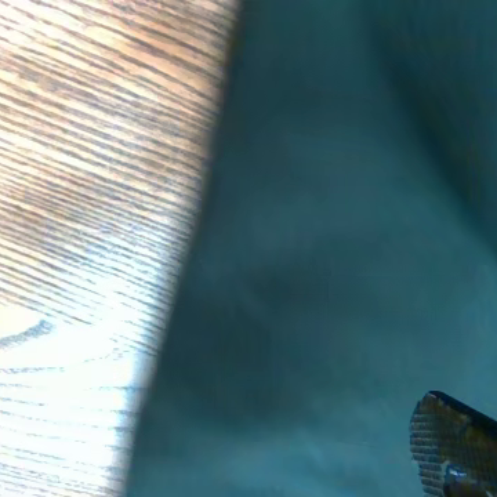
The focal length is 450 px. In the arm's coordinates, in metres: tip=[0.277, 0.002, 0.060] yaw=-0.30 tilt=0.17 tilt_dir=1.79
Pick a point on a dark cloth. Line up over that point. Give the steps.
Dark cloth: at (414, 264)
Going straight down, the gripper lands at: (217, 285)
Error right in the image: about 0.067 m
Error up in the image: about 0.010 m
Image right, in the arm's axes = (cos(yaw), sin(yaw)) = (cos(-0.30), sin(-0.30)) = (0.955, -0.296)
Image up, in the arm's axes = (-sin(yaw), cos(yaw)) = (0.296, 0.955)
Move = error right * image right + error up * image up = 0.067 * (0.955, -0.296) + 0.010 * (0.296, 0.955) = (0.067, -0.010) m
Goal = tip + move = (0.277, 0.002) + (0.067, -0.010) = (0.344, -0.008) m
Distance to move = sqrt(0.067^2 + (-0.010)^2) = 0.068 m
Lined up before the move (within 0.02 m)? 0.068 >= 0.02, so no
